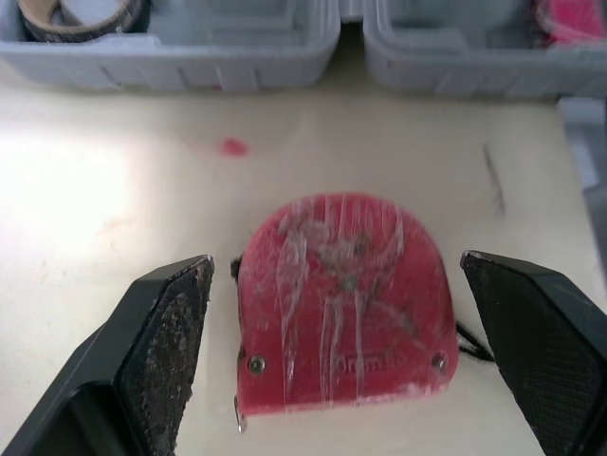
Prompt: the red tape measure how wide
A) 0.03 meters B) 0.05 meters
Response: B

